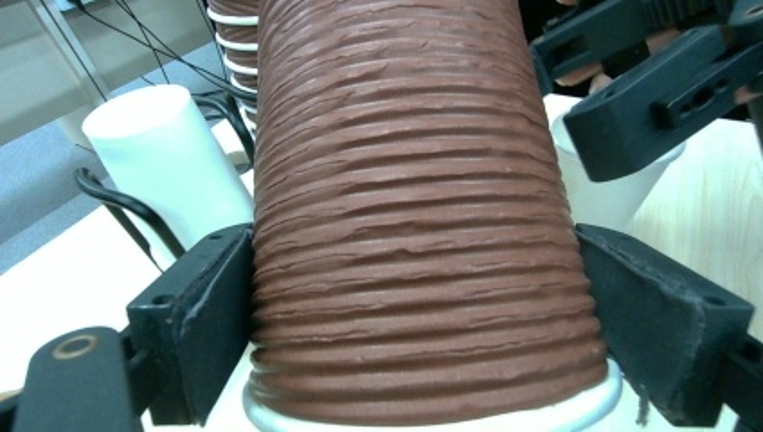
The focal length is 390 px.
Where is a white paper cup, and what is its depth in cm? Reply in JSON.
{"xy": [605, 202], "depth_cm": 24.3}
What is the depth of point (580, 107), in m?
0.107
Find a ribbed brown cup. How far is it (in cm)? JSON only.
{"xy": [427, 324], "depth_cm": 5.7}
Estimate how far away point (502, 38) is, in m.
0.078
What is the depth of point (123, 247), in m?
0.339
